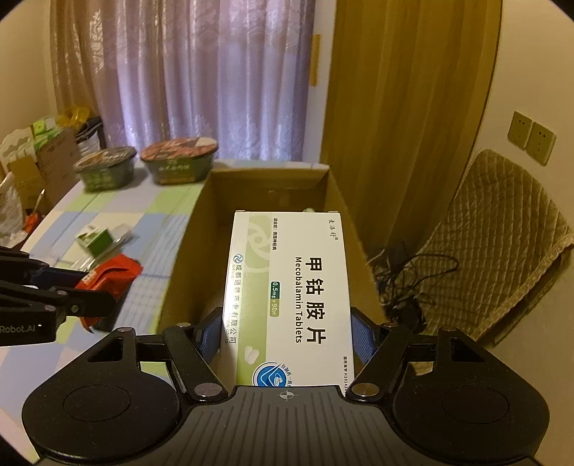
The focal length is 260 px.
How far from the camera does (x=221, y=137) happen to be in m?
1.561

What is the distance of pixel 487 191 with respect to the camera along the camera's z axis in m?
0.558

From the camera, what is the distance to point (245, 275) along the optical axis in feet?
0.447

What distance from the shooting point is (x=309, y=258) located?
0.141m

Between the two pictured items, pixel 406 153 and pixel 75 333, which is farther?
pixel 406 153

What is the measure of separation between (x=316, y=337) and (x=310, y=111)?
48.55 inches

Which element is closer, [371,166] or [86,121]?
[371,166]

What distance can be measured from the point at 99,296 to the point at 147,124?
164.7 centimetres

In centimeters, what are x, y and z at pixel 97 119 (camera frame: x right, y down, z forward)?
(-122.2, -84.3, 128.0)

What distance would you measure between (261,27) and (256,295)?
1.534 m

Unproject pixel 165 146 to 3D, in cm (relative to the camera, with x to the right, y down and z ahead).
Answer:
(-31.8, -27.4, 62.7)

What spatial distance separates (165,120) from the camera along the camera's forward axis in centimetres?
139.1

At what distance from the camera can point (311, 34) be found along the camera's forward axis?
107.8cm

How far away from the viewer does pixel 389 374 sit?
0.064 m

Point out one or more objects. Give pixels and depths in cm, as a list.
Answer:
- curtains [215, 72]: 126.8 cm
- tablet box [287, 297]: 13.1 cm

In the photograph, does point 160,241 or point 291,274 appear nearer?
point 291,274

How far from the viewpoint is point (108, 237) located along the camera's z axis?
0.431m

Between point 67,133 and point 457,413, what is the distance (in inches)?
67.80
